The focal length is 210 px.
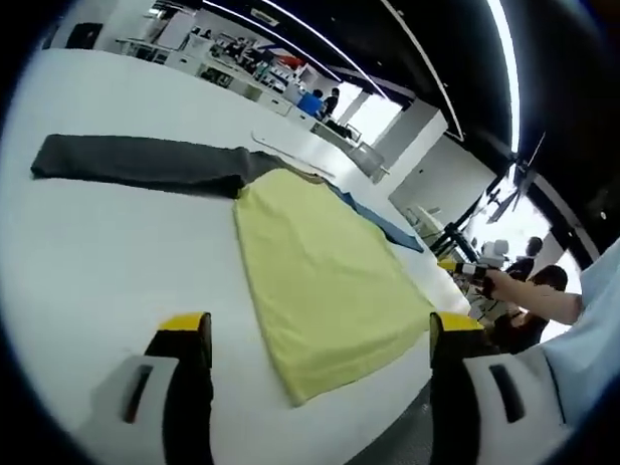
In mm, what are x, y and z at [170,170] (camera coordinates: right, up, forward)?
(-171, 74, 209)

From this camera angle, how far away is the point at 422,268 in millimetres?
526

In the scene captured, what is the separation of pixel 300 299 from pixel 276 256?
54mm

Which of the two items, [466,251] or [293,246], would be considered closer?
[293,246]

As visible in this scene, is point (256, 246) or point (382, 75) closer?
point (256, 246)

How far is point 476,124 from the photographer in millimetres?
2738

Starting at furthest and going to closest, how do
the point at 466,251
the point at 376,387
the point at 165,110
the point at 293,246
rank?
the point at 466,251 → the point at 165,110 → the point at 293,246 → the point at 376,387

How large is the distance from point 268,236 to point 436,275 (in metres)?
0.566

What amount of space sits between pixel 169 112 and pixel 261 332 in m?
0.430

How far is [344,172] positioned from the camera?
792 mm

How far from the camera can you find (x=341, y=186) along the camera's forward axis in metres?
0.600

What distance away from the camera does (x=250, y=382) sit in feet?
0.376

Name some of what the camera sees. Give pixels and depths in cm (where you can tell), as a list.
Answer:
- white table (87, 261)
- garment (324, 281): 23.8 cm

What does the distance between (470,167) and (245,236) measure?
533.5 centimetres

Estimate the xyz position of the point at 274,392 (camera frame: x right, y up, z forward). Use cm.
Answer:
(-2.6, -11.3, 11.7)

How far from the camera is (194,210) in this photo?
7.81 inches

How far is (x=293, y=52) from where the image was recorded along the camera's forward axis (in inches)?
201.44

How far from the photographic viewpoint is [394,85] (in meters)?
4.092
